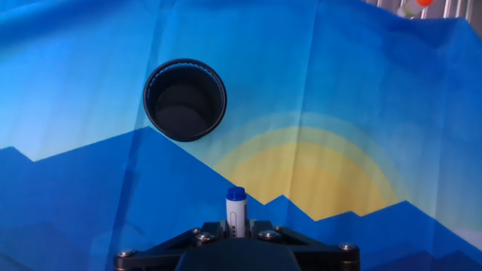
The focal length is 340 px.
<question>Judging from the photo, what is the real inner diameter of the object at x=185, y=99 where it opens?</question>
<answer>approximately 0.081 m</answer>
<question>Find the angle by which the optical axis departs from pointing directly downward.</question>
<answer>approximately 11 deg</answer>
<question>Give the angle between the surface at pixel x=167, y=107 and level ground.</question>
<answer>approximately 1 deg</answer>
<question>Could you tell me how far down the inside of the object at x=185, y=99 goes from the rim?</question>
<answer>approximately 0.091 m</answer>
